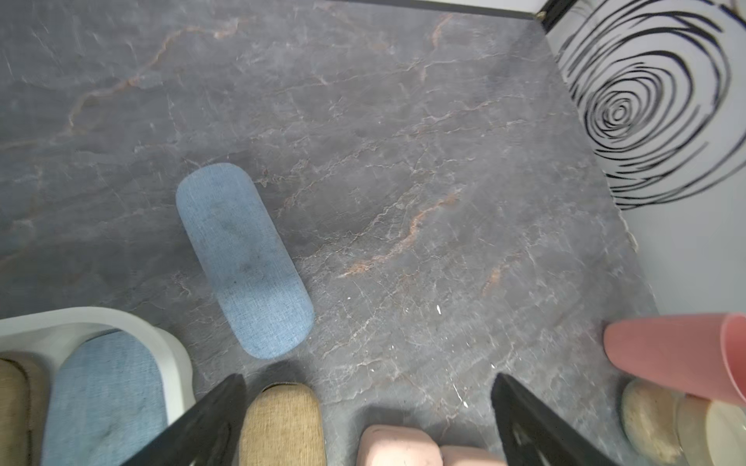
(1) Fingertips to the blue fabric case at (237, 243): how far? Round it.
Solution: 6in
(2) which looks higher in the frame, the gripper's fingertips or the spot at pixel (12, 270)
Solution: the spot at pixel (12, 270)
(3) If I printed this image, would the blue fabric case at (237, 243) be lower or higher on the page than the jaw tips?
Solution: higher
